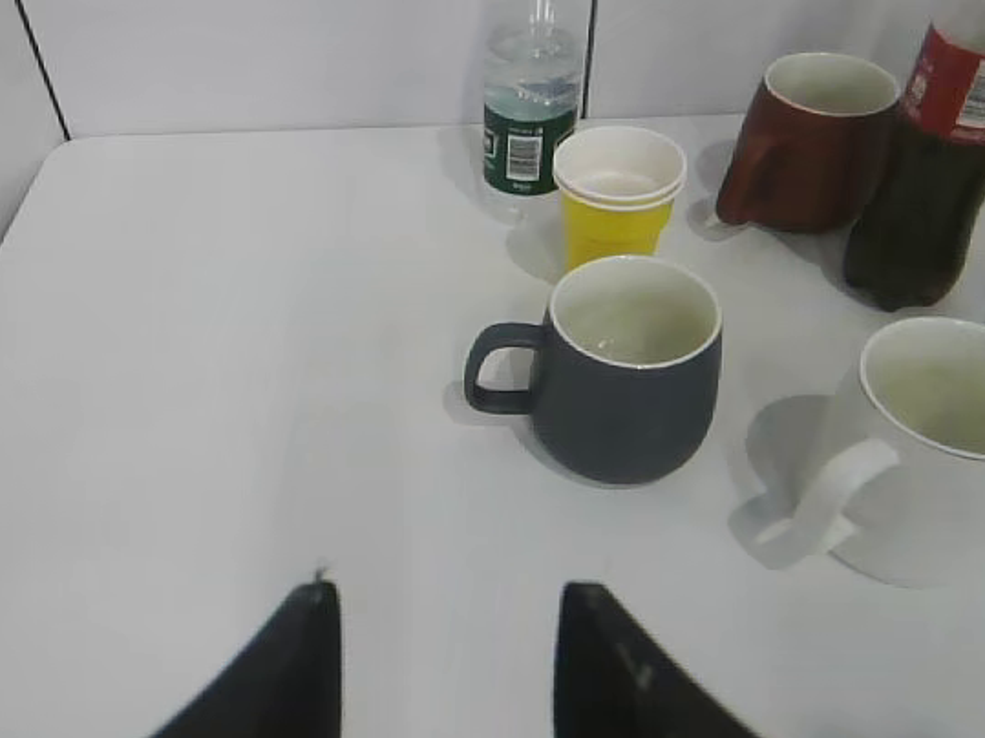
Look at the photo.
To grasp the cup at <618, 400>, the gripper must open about 9.2 cm.
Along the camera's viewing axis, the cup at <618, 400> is 39.7 cm out.
